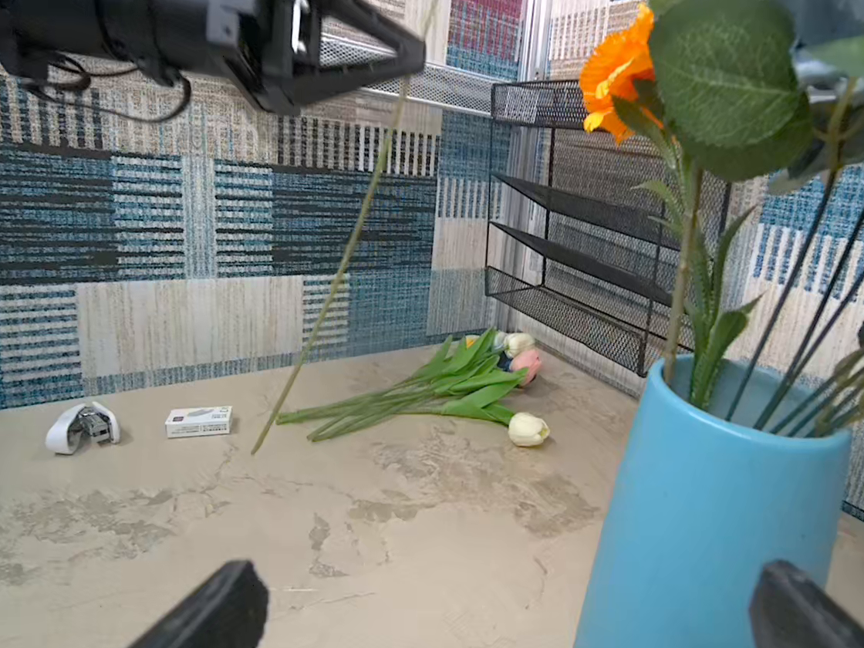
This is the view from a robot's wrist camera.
**Question:** Give the pixel coordinates of a vase. If it isn't there, say absent.
**Answer:** [698, 565]

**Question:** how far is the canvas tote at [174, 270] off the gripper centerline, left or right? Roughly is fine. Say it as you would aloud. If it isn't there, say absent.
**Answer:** absent

